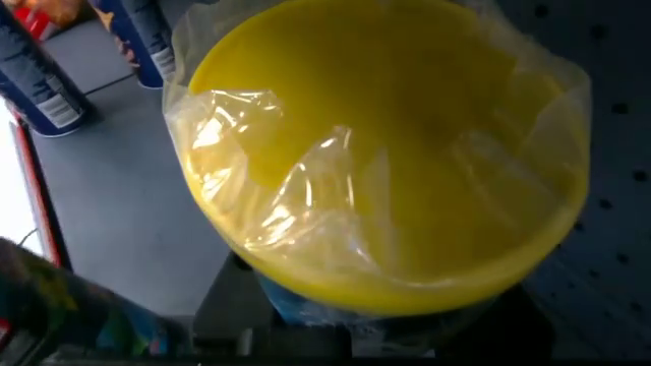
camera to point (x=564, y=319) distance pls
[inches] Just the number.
9.6

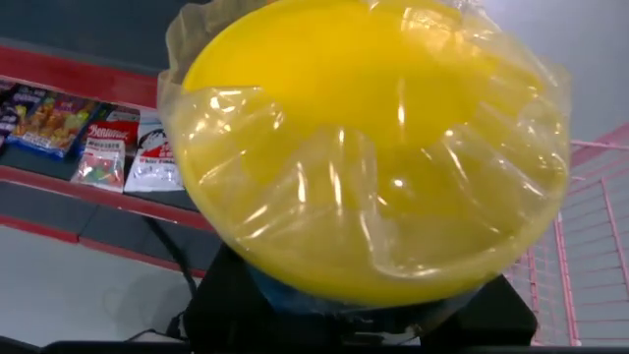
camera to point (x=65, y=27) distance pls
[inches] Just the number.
14.9

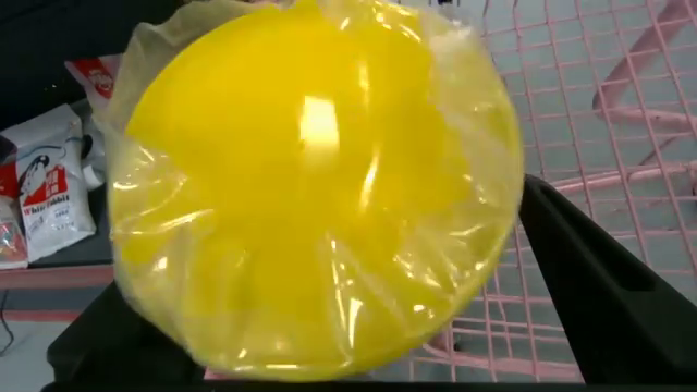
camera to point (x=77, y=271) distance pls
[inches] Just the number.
21.0

